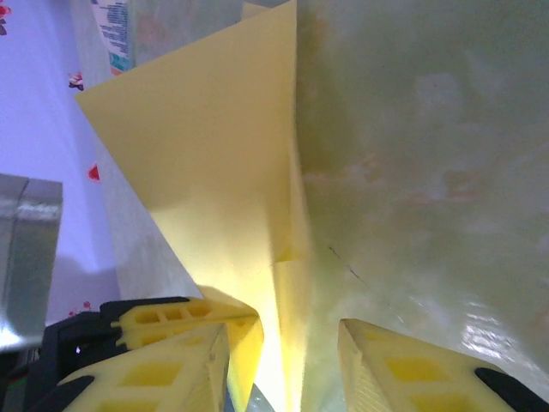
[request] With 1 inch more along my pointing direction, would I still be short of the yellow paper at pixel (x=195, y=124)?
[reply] Yes
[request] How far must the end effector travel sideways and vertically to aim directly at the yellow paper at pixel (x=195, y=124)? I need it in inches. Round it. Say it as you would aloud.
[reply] Left by one inch; up by two inches
